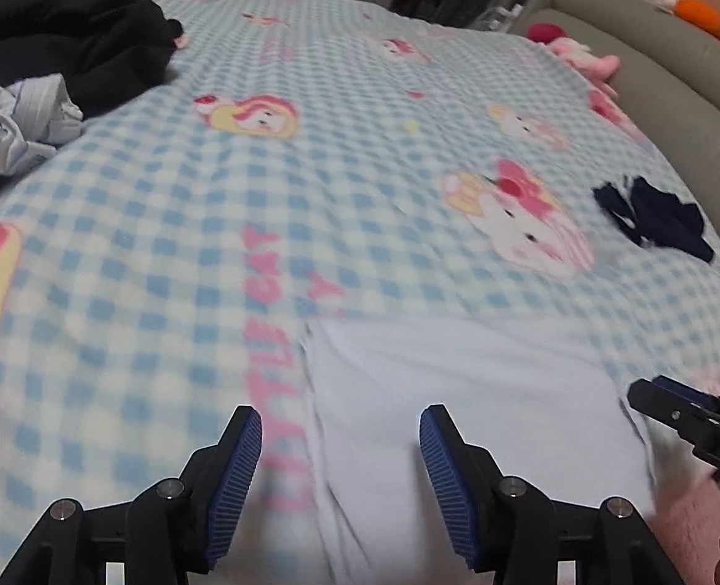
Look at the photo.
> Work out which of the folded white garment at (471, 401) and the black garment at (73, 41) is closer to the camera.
the folded white garment
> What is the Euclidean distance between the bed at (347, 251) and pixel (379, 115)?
around 26.0 cm
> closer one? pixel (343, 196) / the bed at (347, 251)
the bed at (347, 251)
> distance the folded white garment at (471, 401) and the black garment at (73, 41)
around 47.0 cm
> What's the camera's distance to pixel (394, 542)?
around 12.3 cm
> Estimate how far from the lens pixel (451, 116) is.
around 52.8 cm
